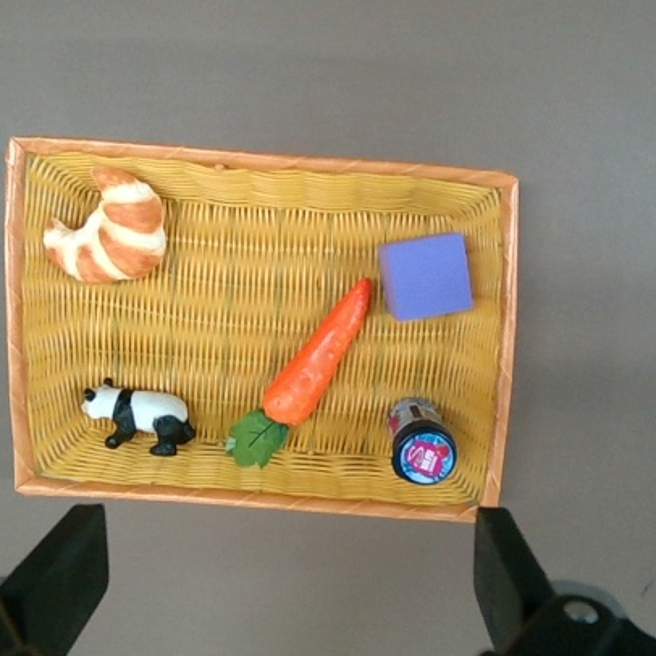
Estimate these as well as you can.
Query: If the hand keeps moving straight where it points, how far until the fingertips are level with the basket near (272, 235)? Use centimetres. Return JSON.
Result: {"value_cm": 38.8}
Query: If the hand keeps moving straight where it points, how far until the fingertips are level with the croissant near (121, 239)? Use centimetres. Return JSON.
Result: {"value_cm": 33.7}
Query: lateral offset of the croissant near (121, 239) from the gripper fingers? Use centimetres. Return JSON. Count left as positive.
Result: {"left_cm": 15.4}
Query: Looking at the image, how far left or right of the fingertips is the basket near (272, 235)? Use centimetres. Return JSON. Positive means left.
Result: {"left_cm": 4.0}
